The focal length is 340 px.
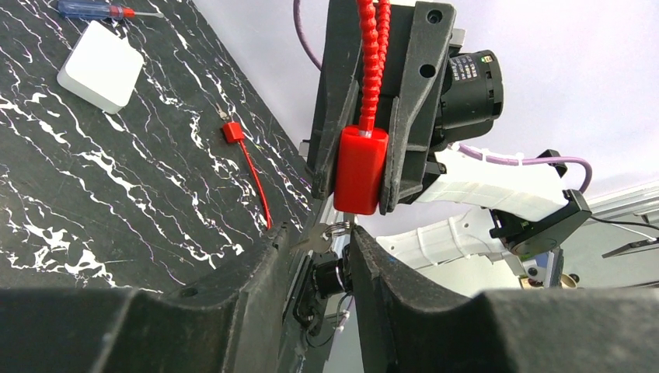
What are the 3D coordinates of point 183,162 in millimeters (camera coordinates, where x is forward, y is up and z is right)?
(481, 40, -201)

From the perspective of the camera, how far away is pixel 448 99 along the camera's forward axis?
0.828 ft

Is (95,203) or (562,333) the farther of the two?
(95,203)

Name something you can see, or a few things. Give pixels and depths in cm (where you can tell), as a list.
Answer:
- silver key (316, 238)
- red wire (233, 133)
- blue-handled screwdriver (90, 10)
- white box (101, 67): 39.8 cm

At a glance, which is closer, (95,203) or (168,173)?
(95,203)

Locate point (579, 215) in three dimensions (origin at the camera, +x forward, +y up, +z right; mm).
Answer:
(386, -30, 298)

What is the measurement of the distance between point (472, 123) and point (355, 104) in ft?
0.469

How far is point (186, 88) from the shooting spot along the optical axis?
0.542 m

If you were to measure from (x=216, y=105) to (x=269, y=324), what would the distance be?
1.829 feet

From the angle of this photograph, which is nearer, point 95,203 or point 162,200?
point 95,203

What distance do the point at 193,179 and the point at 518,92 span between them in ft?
2.019

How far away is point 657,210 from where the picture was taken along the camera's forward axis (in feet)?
2.250

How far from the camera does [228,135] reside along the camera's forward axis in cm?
57.5

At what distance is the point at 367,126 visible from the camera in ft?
0.409

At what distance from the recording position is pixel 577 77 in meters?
0.611

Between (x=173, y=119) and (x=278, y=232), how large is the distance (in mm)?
440

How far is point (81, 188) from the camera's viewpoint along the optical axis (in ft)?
1.159

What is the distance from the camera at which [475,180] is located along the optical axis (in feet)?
1.143
